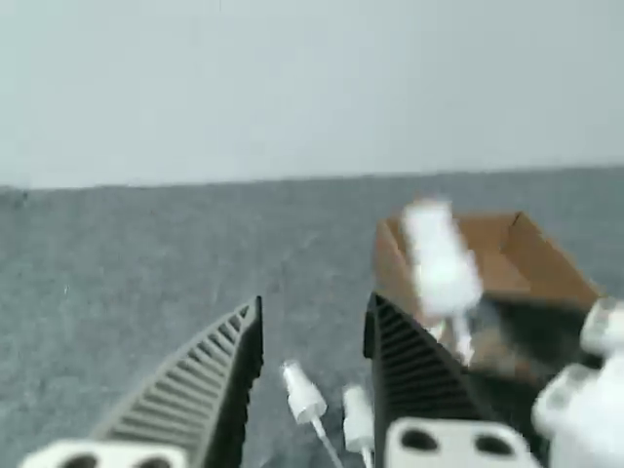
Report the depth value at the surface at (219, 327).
It's 11.1 centimetres away.
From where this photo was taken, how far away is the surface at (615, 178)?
67.0 centimetres or so.
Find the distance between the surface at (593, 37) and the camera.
Somewhere near 55.2 centimetres.
